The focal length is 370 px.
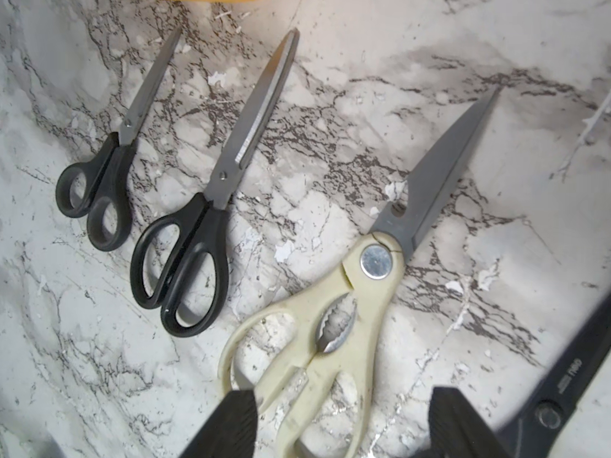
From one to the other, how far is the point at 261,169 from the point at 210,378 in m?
0.113

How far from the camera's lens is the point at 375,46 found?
16.9cm

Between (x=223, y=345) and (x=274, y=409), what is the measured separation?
0.042m

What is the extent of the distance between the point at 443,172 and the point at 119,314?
0.690 ft

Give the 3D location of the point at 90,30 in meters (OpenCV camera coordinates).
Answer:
(-0.141, -0.123, 0.246)

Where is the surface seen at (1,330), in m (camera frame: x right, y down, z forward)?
(-0.223, 0.068, 0.294)

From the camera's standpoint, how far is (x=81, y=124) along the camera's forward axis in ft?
0.830

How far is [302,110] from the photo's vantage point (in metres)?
0.186

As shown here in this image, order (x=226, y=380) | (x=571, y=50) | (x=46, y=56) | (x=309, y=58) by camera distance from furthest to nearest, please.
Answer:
(x=46, y=56) > (x=226, y=380) > (x=309, y=58) > (x=571, y=50)

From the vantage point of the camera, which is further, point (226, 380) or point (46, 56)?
point (46, 56)

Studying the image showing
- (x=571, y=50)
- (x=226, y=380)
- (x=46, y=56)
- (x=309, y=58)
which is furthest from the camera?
(x=46, y=56)

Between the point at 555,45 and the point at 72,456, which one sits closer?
the point at 555,45

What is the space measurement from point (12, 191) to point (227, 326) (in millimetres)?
200

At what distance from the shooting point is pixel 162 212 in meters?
0.228

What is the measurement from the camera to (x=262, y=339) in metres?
0.203

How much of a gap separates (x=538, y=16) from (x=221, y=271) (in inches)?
7.16

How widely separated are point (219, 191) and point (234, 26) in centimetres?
8.5

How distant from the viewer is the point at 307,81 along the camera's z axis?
0.184 metres

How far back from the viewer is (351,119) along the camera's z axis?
176mm

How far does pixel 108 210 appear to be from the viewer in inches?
9.69

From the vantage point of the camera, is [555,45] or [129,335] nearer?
[555,45]

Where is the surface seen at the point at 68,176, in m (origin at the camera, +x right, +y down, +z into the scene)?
(-0.153, -0.032, 0.250)

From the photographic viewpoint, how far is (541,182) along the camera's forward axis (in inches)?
5.67
